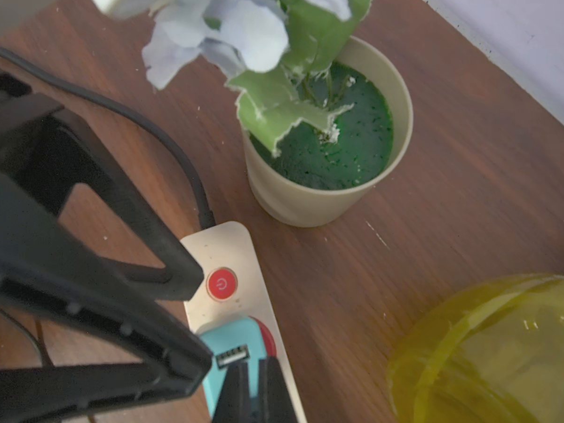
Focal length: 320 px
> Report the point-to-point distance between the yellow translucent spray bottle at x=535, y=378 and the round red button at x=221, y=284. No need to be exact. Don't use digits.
fourteen centimetres
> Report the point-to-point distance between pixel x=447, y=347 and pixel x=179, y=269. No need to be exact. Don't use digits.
twelve centimetres
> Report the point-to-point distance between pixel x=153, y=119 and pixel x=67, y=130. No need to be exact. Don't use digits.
fourteen centimetres
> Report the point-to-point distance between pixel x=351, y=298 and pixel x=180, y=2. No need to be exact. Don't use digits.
eighteen centimetres
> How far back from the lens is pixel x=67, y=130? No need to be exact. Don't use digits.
ten centimetres
